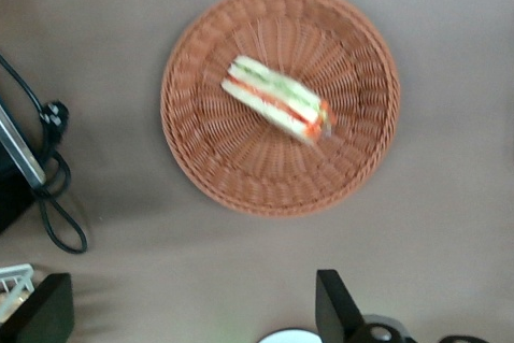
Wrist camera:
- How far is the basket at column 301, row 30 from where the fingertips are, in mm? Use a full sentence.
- From the end effector fingertips to the basket at column 301, row 30 it is 416 millimeters.
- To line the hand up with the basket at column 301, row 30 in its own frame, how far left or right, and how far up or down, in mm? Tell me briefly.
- Move 82 millimeters to the right and 126 millimeters up.
